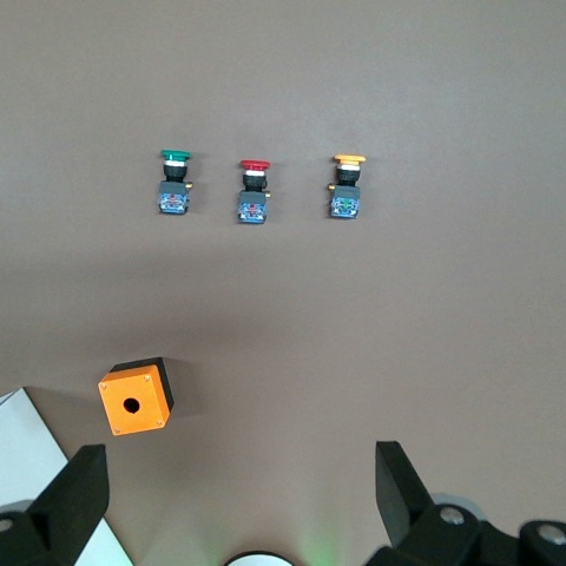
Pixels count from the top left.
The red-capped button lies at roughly 0.561 meters from the camera.
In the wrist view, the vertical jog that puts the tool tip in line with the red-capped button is 0.159 meters up.
